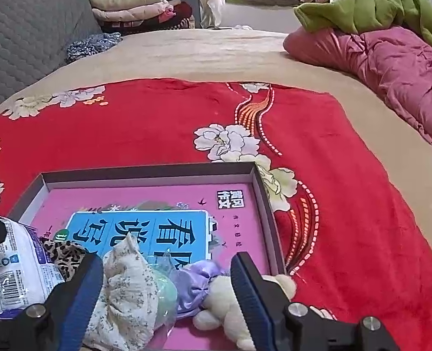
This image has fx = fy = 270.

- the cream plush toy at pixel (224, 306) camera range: 0.170 metres
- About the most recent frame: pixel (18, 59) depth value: 0.743 metres
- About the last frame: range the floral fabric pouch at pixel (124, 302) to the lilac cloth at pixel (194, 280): 0.062 metres
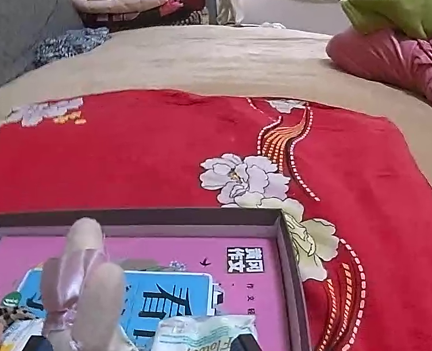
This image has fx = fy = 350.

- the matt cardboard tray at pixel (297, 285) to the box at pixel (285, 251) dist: 0.047 metres
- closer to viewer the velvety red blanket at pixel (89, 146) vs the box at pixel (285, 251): The box
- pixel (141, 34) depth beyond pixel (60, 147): 0.980 metres
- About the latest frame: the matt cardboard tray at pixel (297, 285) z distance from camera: 0.233 metres
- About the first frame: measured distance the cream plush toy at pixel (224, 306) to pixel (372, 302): 0.157 metres
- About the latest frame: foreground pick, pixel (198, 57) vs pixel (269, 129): Pixel (269, 129)
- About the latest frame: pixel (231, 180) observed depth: 0.394 metres
